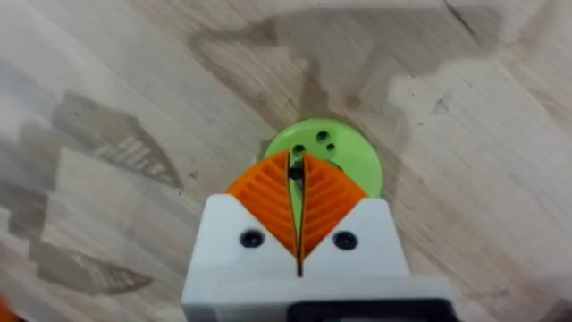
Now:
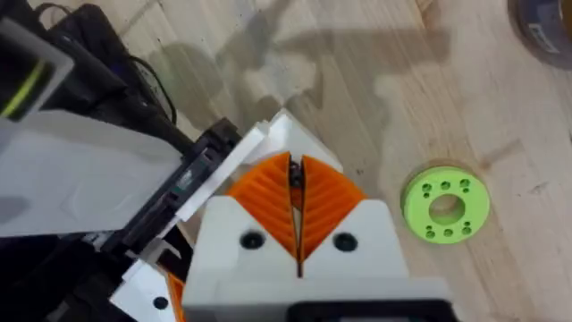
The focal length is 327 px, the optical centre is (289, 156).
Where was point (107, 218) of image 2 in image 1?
out of view
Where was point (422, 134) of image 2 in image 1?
[243, 92]
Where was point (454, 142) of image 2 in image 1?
[292, 85]
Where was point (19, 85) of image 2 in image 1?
moved
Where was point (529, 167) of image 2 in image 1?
[413, 79]
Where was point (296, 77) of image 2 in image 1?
[43, 82]
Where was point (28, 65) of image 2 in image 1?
moved
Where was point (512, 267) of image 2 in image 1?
[462, 226]
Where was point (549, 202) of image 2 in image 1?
[467, 117]
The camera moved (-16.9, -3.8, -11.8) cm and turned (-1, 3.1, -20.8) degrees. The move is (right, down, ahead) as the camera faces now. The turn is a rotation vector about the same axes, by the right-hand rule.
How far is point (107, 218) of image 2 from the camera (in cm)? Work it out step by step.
In image 1: out of view, so can't triangulate
Estimated depth ~ 17.4 cm
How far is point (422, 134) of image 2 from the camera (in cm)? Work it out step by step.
In image 1: (243, 92)
Lens distortion: small
With the camera's turn undone = (243, 92) rotated by (1, -3.1, 20.8) degrees = (252, 70)
Disparity in x = 252 - 422 = -170 px
Pixels from centre = 252 - 289 = -37 px
Depth = (focal length * move right - pixels from centre * move ahead) / disparity = (327 * (-16.9) - (-37) * (-11.8)) / (-170) = (-5526.3 - 436.6) / (-170) = -5962.9 / (-170) = 35.1 cm
